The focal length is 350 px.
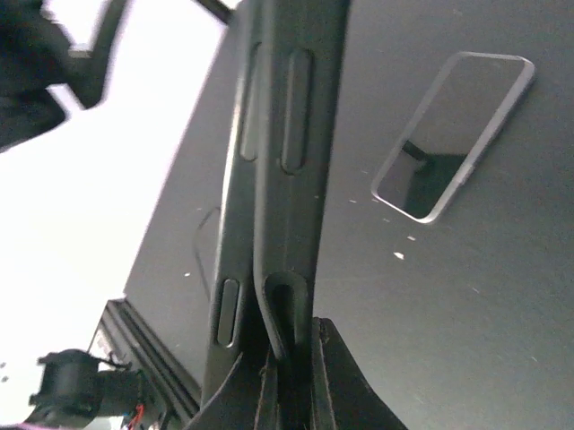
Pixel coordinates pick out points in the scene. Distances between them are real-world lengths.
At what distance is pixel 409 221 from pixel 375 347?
10.9cm

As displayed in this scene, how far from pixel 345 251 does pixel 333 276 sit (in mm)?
28

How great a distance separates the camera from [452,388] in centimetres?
23.8

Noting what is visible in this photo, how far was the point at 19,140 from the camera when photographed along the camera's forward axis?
0.548 feet

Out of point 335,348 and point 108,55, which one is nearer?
point 335,348

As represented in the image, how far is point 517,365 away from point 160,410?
17.69 inches

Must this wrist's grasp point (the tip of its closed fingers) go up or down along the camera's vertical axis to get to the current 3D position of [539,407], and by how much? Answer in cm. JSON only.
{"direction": "down", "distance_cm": 7.8}

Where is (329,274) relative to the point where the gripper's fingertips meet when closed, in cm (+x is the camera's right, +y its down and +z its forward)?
(4.3, 2.5, 25.4)

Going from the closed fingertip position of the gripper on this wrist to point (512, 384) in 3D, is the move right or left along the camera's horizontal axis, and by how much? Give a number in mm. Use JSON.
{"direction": "right", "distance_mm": 139}

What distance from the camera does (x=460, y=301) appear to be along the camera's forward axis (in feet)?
0.826

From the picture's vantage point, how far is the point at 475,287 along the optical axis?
24.8 cm

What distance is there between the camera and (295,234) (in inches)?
2.43

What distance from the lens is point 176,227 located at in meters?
0.654

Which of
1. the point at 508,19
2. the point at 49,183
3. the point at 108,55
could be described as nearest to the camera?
the point at 108,55

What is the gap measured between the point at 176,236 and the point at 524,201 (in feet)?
1.778

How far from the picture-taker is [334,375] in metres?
0.062

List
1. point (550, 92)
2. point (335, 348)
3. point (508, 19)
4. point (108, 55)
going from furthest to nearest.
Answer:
point (508, 19) > point (550, 92) > point (108, 55) > point (335, 348)

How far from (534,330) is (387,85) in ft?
0.871

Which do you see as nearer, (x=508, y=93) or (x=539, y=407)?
(x=539, y=407)

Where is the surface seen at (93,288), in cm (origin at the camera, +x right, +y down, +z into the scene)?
(-41.8, 15.9, 76.8)

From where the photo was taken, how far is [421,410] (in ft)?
0.811

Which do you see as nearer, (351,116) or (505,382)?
(505,382)

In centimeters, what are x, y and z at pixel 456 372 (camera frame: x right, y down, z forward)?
(11.9, 10.8, 23.9)

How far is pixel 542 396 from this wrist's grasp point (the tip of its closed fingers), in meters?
0.197

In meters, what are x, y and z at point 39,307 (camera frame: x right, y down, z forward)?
(-0.511, 0.192, 0.726)

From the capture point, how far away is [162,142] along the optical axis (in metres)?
0.783

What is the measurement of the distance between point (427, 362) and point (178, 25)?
0.815m
